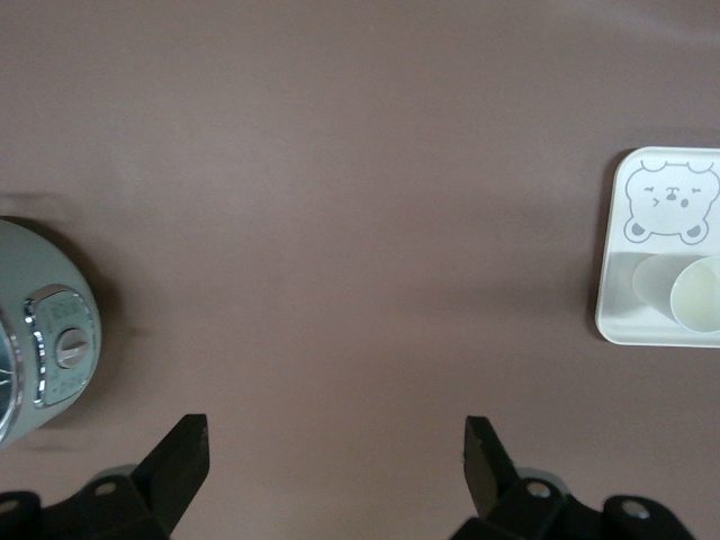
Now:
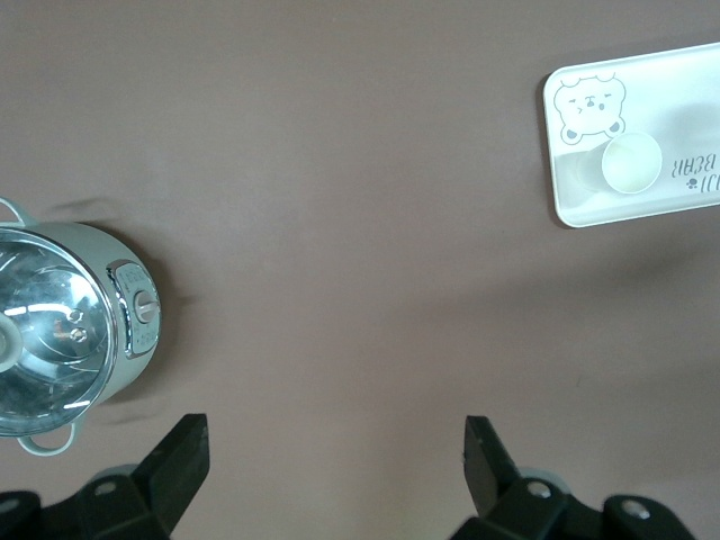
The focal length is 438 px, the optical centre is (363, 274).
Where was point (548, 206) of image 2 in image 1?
[587, 308]
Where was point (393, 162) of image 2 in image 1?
[409, 220]
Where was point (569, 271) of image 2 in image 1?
[593, 389]
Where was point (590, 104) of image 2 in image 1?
[670, 196]
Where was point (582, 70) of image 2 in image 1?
[672, 154]
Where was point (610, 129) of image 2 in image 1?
[687, 233]
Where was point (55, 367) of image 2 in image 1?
out of view
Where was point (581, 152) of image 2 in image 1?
[643, 254]
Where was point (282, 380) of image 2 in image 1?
[231, 442]
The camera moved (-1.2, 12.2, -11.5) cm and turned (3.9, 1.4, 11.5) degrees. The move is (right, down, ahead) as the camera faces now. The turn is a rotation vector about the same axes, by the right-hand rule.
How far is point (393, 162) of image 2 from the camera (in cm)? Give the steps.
Match in image 1: (409, 220)
Lens distortion: small
Corrected for the turn = (409, 220) rotated by (-3.9, -1.4, -11.5) degrees = (389, 243)
Parallax in y = 243 - 162 = 81 px
Pixels from centre = 243 - 274 = -31 px
Depth = (focal length · move down - pixels from centre · move ahead) / parallax = (438 · 12.2 - (-31) · (-11.5)) / 81 = (5343.6 - 356.5) / 81 = 4987.1 / 81 = 61.6 cm
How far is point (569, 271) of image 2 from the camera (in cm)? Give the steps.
Match in image 1: (593, 389)
Lens distortion: small
Corrected for the turn = (593, 389) rotated by (-3.9, -1.4, -11.5) degrees = (604, 372)
Parallax in y = 372 - 271 = 101 px
Pixels from centre = 372 - 274 = 98 px
Depth = (focal length · move down - pixels from centre · move ahead) / parallax = (438 · 12.2 - 98 · (-11.5)) / 101 = (5343.6 - (-1127)) / 101 = 6470.6 / 101 = 64.1 cm
